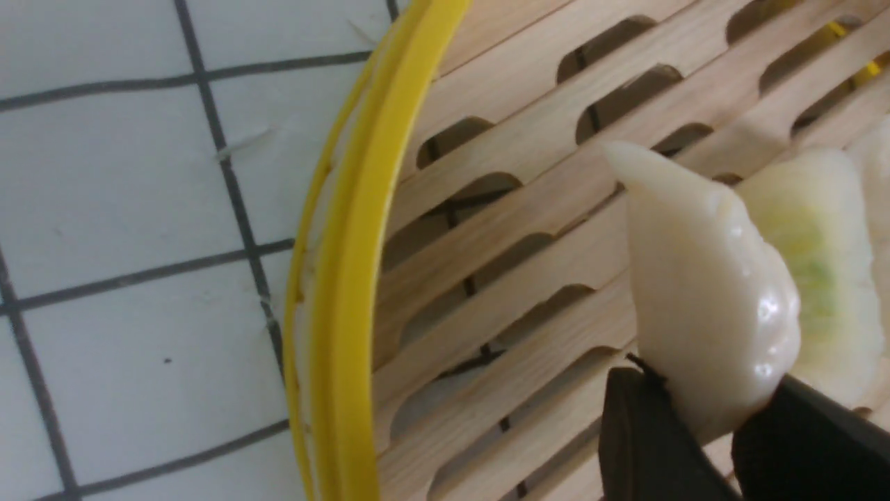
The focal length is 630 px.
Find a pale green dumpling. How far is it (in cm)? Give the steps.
Position in the image: (828, 278)
Opposite edges: (791, 160), (860, 396)
Size in the image = √((860 - 791)² + (396 - 160)²) = 246 px
Actual size ≈ 5.7 cm
Depth = focal length · actual size / size in the image = 630 · 5.7 / 246 = 14.6 cm
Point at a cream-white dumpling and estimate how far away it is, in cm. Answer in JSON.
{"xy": [701, 298], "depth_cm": 10.2}
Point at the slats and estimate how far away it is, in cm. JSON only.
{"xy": [535, 281], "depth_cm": 14.2}
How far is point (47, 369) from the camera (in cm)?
13.1
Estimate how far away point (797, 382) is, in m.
0.102
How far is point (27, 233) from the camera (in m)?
0.131
